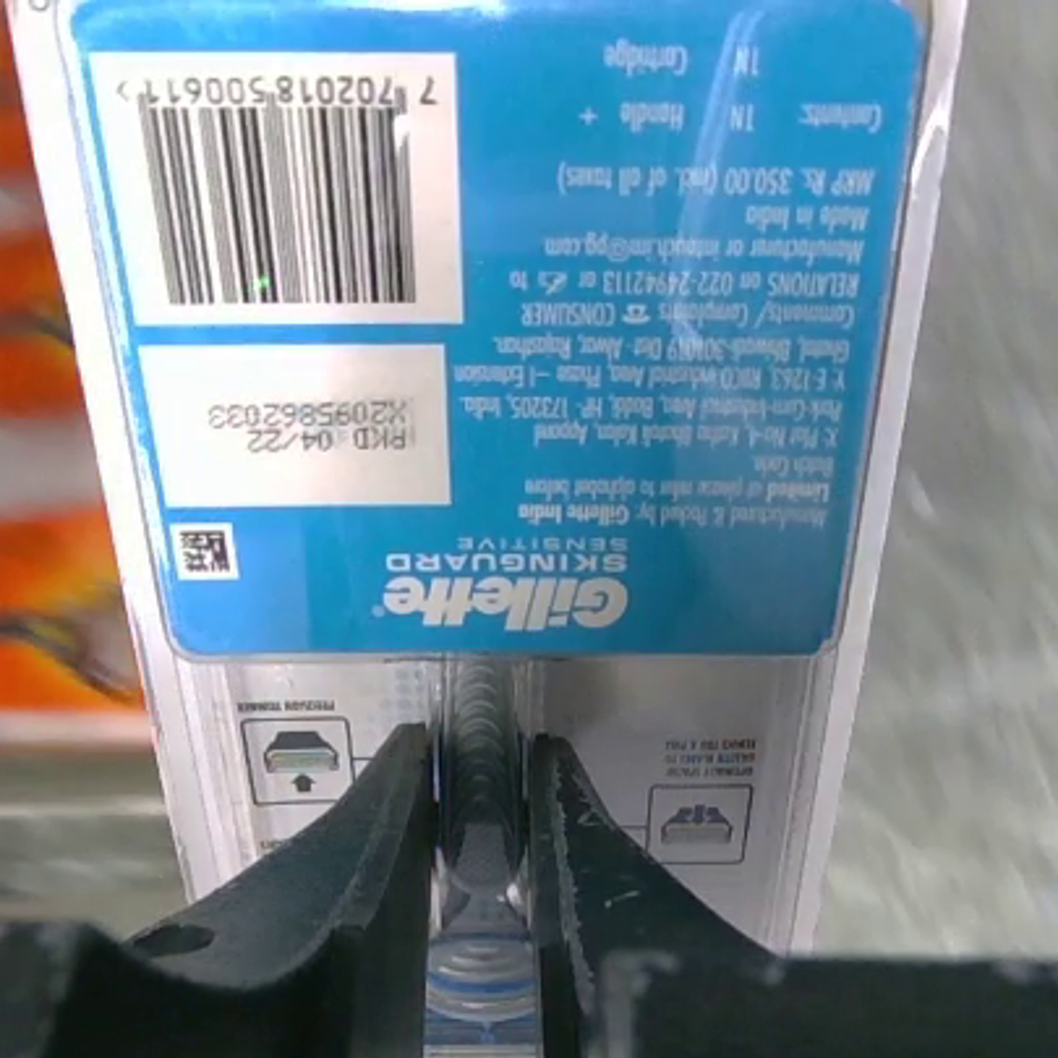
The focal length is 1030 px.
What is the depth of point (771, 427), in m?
0.132
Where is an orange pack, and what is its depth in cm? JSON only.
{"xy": [40, 625], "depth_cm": 49.8}
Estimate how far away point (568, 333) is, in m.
0.126
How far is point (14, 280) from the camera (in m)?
0.530
